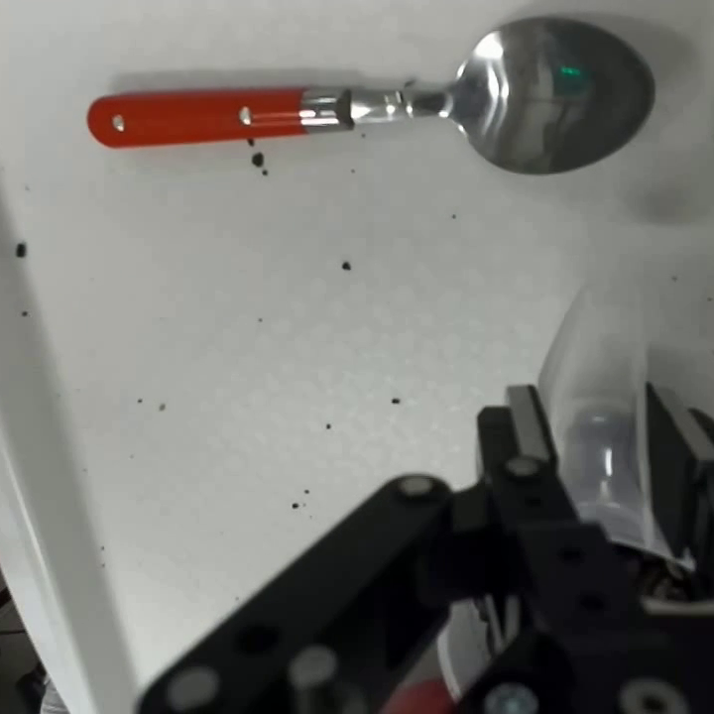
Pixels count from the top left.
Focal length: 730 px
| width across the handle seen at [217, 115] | 1.6 cm |
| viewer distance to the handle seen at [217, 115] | 23.2 cm |
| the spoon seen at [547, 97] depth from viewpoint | 18.9 cm |
